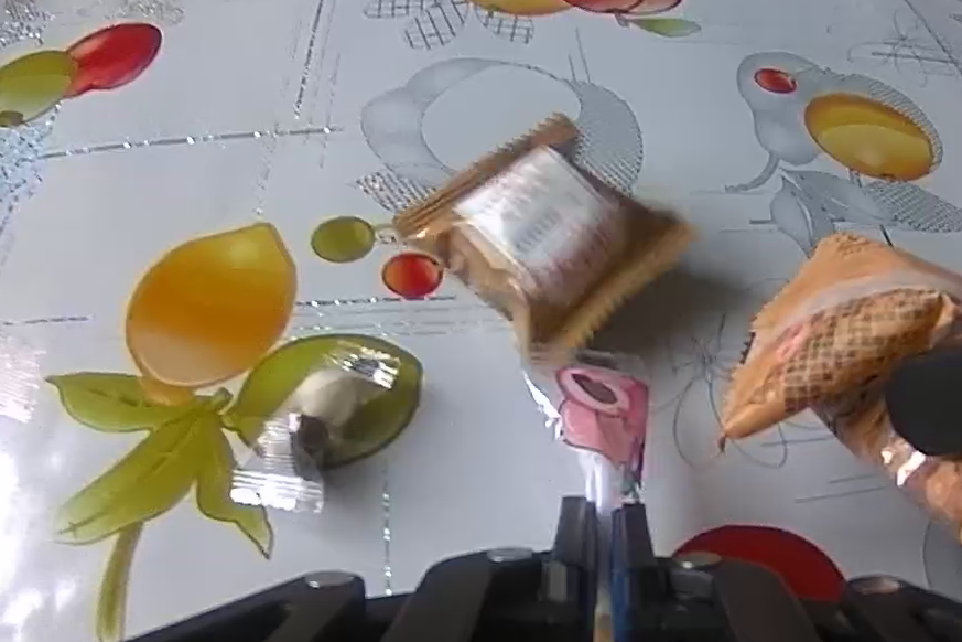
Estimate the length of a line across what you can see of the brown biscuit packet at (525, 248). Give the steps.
True size ~ 4.4 cm
Opposite edges: (481, 296), (594, 176)
Apparent size = sqrt((594 - 481)**2 + (296 - 176)**2) = 165 px
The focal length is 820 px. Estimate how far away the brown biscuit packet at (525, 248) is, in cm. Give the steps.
Depth = focal length * true size / apparent size = 820 * 4.4 / 165 = 21.9 cm
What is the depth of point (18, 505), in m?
0.172
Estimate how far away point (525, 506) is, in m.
0.195
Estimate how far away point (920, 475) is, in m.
0.145
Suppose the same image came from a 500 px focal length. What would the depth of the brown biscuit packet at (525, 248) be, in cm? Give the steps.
Depth = focal length * true size / apparent size = 500 * 4.4 / 165 = 13.3 cm
